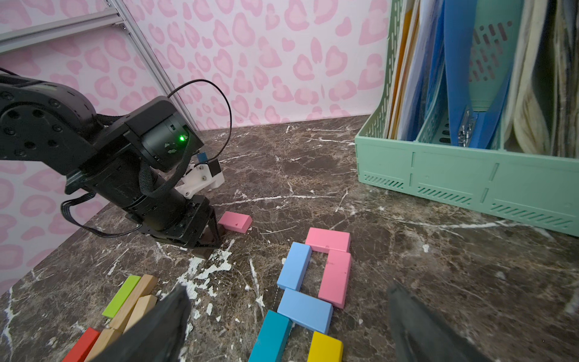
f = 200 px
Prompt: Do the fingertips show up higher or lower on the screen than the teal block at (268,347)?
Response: higher

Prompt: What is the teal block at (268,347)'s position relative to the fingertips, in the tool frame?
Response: 0.8 in left, 6.4 in down, 2.4 in forward

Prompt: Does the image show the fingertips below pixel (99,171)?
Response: yes

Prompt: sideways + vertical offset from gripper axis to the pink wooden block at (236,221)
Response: 3.8 in left, 5.5 in down

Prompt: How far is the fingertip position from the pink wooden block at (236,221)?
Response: 11.6 in

